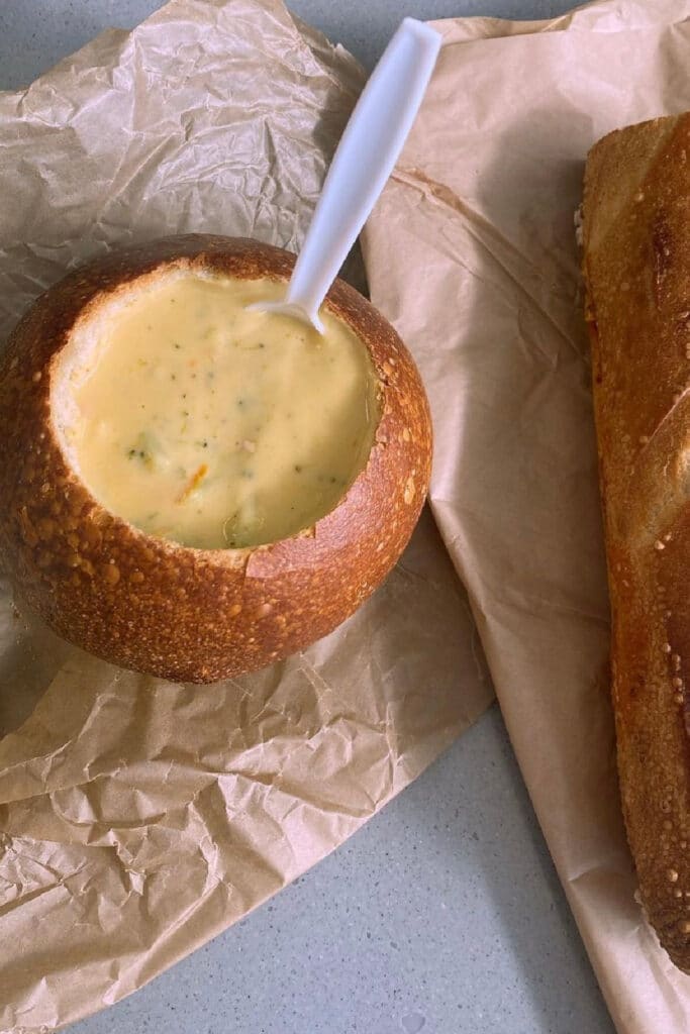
| the broccoli cheddar soup at <217, 411> span across (mm) | 100 |
